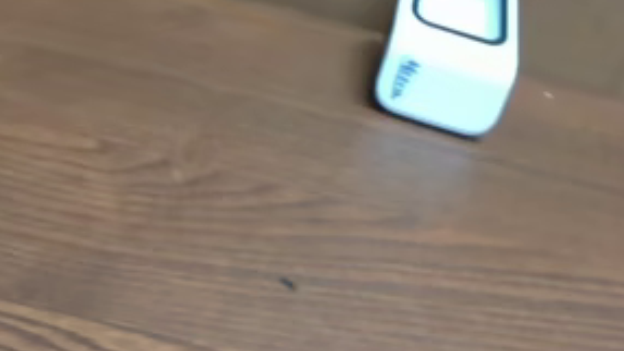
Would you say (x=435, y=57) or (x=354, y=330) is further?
(x=435, y=57)

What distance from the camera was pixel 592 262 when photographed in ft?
1.415

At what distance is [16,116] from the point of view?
15.21 inches

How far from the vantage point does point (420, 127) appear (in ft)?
1.658

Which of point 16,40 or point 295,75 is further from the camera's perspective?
point 295,75

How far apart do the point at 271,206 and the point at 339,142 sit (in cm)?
8.9

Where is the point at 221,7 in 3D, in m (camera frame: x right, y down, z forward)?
(-0.075, -0.139, 0.572)

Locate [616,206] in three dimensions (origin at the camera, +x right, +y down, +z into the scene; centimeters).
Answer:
(20.7, 2.0, 49.2)

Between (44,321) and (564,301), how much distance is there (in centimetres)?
26.5

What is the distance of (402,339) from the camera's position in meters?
0.339

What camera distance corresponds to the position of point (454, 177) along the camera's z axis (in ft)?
1.526

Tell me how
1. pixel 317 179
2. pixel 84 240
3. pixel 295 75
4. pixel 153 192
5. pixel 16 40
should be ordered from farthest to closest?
1. pixel 295 75
2. pixel 16 40
3. pixel 317 179
4. pixel 153 192
5. pixel 84 240

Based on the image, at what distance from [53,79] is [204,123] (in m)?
0.096

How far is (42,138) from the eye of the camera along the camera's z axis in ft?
1.237

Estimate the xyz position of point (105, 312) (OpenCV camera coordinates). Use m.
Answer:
(-0.086, 0.057, 0.301)

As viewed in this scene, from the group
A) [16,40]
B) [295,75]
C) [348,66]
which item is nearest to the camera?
[16,40]

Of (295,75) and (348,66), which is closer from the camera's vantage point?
(295,75)

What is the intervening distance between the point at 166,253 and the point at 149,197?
0.132 feet

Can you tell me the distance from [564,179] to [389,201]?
6.06 inches

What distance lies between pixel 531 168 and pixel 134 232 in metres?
0.288

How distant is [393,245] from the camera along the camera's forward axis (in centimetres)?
39.1

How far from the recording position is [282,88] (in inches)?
19.45

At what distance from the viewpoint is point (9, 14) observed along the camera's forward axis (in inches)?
18.60
